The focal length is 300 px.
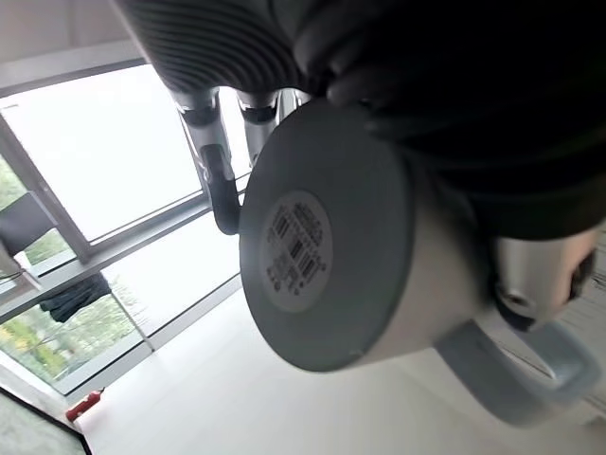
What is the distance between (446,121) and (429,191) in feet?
0.052

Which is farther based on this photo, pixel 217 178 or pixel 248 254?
pixel 217 178

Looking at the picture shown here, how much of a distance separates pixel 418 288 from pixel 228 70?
0.076 meters

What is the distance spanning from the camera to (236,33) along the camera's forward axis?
2.67 inches

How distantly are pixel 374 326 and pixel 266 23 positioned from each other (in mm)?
71

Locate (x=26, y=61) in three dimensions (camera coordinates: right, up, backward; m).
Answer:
(-1.545, 1.008, -1.582)

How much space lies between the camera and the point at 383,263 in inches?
2.73

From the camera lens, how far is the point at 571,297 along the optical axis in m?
0.075

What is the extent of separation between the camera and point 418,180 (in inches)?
2.49

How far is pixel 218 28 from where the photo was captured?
0.068m

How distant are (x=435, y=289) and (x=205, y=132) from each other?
0.109m

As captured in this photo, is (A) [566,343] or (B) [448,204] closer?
(B) [448,204]

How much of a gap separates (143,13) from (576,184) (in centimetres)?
9.5

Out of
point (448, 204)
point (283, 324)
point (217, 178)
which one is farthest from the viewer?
point (217, 178)

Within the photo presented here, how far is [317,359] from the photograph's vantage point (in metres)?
0.078

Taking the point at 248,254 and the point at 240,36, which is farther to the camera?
the point at 248,254

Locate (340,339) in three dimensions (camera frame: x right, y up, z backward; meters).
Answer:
(0.008, -0.024, -0.074)

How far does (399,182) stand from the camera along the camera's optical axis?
0.211ft

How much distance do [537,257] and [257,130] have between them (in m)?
0.111

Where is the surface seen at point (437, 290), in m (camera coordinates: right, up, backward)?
(0.031, -0.011, -0.072)

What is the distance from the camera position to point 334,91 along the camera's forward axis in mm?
62

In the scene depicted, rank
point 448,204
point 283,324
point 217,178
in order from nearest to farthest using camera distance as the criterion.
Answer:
point 448,204, point 283,324, point 217,178

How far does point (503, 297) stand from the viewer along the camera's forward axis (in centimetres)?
7.9
